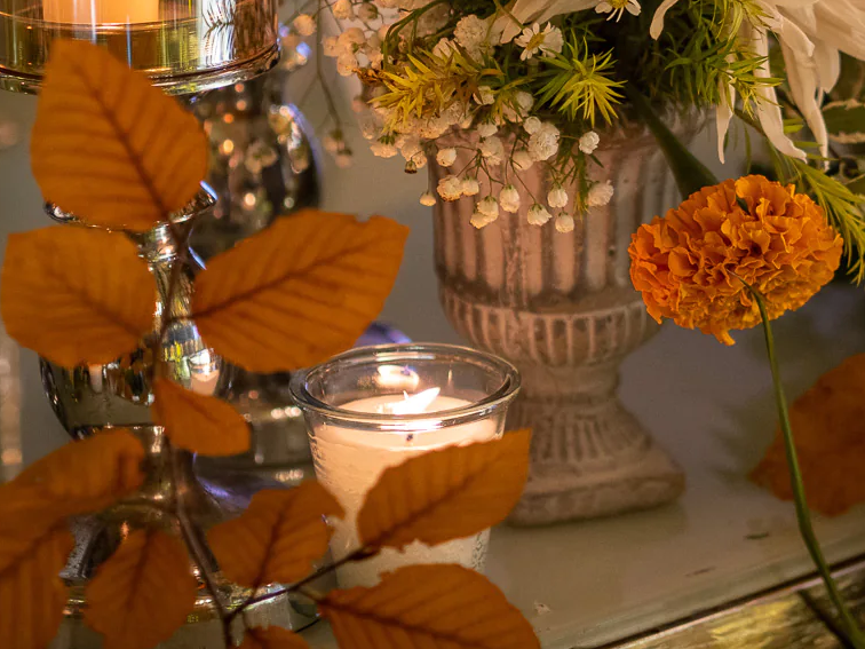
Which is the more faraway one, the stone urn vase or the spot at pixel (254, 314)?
The stone urn vase
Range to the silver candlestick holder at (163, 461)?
About 71.4 cm
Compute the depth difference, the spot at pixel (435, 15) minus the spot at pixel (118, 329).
About 14.4 cm
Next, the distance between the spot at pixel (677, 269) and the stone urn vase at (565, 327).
About 12.7 cm
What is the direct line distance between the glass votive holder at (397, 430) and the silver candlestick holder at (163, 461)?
About 8.5 cm
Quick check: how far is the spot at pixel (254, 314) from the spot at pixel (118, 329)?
About 3.5 cm
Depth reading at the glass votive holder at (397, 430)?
About 68.4 cm
